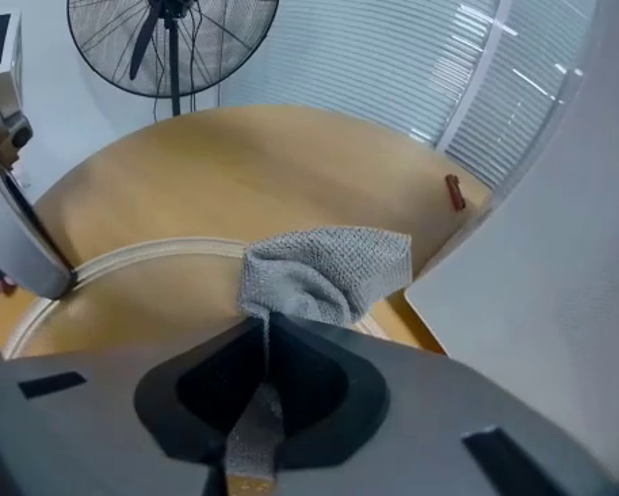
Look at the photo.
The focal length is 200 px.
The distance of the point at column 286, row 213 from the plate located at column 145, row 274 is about 129 mm.
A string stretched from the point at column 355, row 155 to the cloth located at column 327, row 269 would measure 283 mm.
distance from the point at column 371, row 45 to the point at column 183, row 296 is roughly 846 mm
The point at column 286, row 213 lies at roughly 191 mm from the camera.
